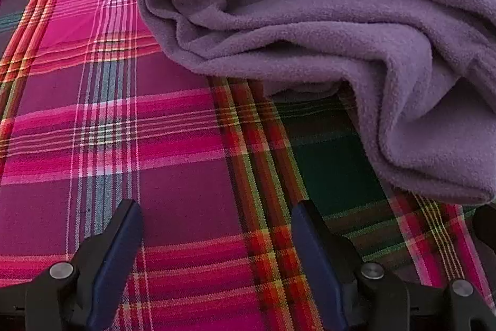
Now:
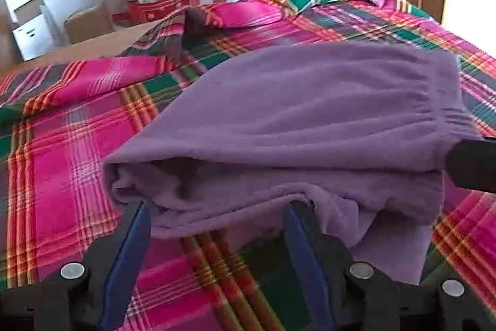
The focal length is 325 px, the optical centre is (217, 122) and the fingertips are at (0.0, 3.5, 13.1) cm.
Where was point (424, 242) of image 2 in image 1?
out of view
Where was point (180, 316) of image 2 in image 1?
[183, 156]
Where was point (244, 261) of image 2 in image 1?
[278, 112]
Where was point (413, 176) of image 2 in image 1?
out of view
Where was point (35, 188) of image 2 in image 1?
[56, 5]
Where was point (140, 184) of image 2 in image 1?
out of view
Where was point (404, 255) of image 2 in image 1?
[483, 144]
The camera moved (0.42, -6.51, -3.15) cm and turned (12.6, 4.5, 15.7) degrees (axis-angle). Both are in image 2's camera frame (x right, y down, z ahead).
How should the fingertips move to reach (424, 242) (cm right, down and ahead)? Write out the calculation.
In image 1: out of view, so can't triangulate
Depth by eye: about 13.7 cm
Right of the camera: about 10.9 cm
Down from the camera: about 6.3 cm
From the fingertips = (right, down, depth) - fingertips = (10.9, 6.3, 13.7) - (0.0, 3.5, 13.1) = (10.9, 2.8, 0.6) cm
Would closing now pinch that exact spot? no
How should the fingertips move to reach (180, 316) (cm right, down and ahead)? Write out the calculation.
In image 1: (183, 156)
Lens distortion: too large to triangulate
Depth by eye: about 16.8 cm
Right of the camera: about -2.2 cm
Down from the camera: about 11.6 cm
From the fingertips = (right, down, depth) - fingertips = (-2.2, 11.6, 16.8) - (0.0, 3.5, 13.1) = (-2.2, 8.1, 3.7) cm
Would closing now pinch that exact spot? no
